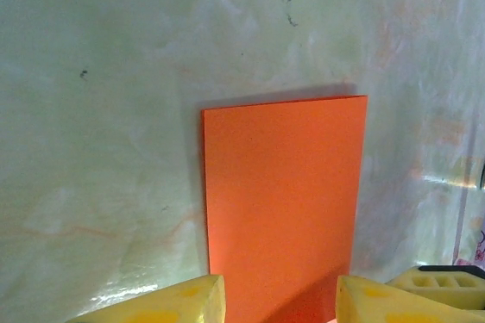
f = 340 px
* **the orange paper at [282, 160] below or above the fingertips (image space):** above
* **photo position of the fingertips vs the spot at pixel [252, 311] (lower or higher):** higher
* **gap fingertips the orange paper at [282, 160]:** 5.4 cm
